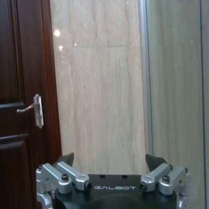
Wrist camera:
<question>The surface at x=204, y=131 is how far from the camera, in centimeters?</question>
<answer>Roughly 55.5 cm.</answer>
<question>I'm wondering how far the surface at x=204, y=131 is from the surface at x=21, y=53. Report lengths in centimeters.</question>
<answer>Roughly 93.1 cm.</answer>
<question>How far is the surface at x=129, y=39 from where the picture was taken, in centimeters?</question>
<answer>Roughly 89.2 cm.</answer>
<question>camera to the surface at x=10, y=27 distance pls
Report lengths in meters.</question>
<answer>Roughly 0.833 m.</answer>
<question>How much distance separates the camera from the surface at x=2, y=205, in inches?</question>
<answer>Roughly 33.5 in.</answer>
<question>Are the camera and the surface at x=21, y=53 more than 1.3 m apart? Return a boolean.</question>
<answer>False</answer>
